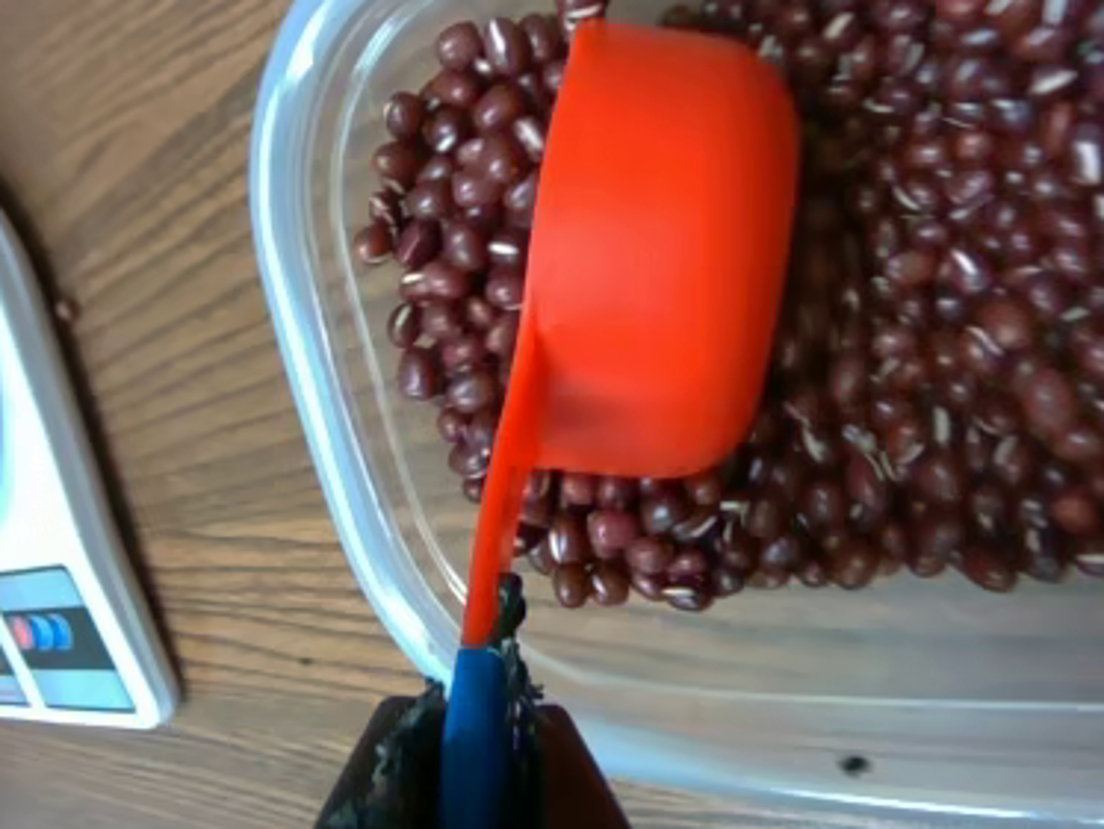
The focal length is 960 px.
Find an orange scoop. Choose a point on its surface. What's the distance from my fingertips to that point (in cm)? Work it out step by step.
Where the fingertips would meet: pixel (500, 754), depth ≈ 9.5 cm
Orange scoop: pixel (671, 154), depth ≈ 11.0 cm
Forward = object depth − fingertip depth = 11.0 − 9.5 = 1.5 cm
Right of the fingertips ≈ 2.0 cm
Down from the fingertips ≈ -6.3 cm
Straight-line distance = √(forward² + right² + down²) = √(1.5² + 2.0² + (-6.3)²) = 6.8 cm
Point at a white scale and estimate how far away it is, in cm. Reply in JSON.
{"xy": [10, 570], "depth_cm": 32.5}
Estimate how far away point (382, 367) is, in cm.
14.5
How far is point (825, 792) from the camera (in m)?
0.106
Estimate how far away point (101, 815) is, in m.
0.377
